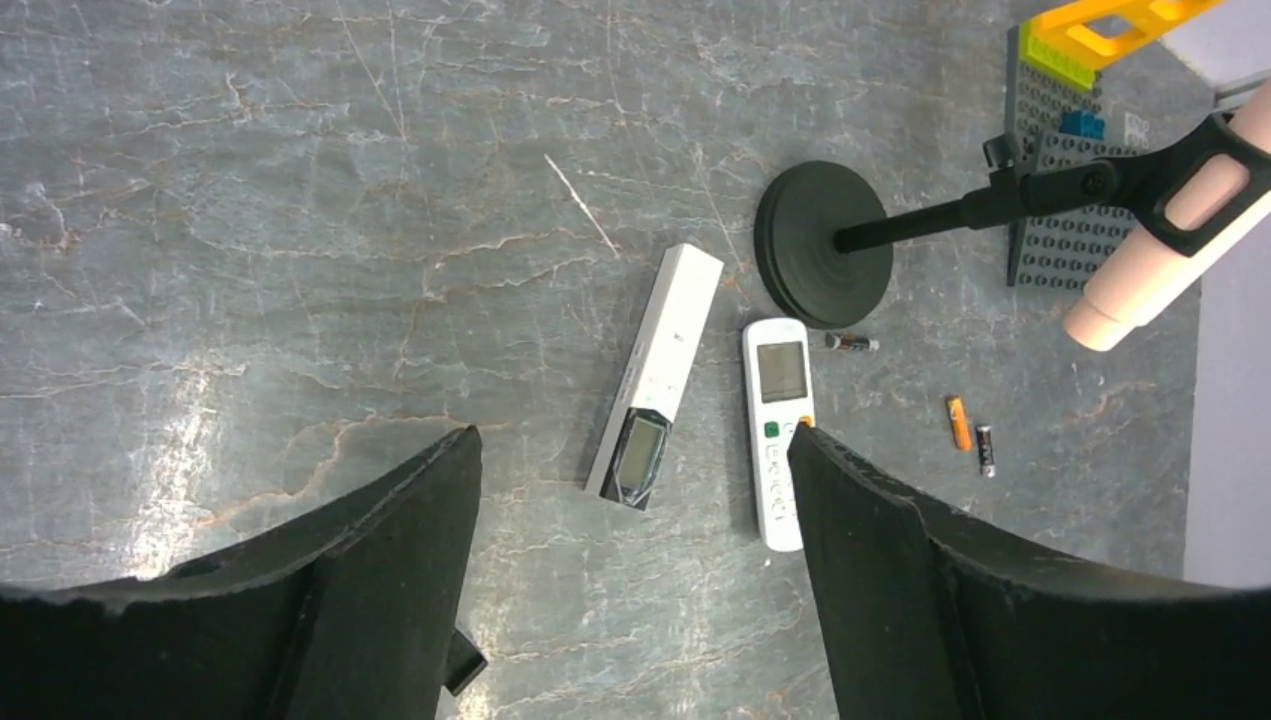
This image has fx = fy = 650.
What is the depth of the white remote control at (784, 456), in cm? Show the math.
Real span ≈ 14.3 cm
Opposite edges: (773, 320), (793, 549)
Span in pixels = sqrt((793 - 773)^2 + (549 - 320)^2) = 230 px
Distance = focal length * real span / span in pixels = 650 * 14.3 / 230 = 40.4 cm
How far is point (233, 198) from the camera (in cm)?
28.7
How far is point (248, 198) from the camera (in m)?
0.290
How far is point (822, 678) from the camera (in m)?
0.439
